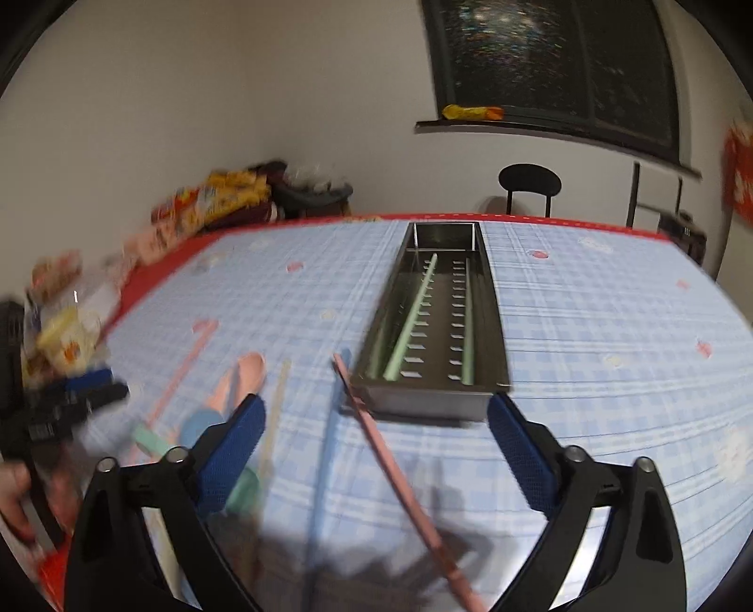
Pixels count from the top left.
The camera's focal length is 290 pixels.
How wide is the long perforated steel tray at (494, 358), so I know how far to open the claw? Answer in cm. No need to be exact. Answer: approx. 10 cm
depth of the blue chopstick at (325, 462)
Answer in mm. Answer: approx. 168 mm
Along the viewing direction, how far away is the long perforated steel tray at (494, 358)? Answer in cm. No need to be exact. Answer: approx. 17 cm
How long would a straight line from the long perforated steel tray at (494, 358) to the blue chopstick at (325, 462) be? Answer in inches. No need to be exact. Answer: approx. 5 in
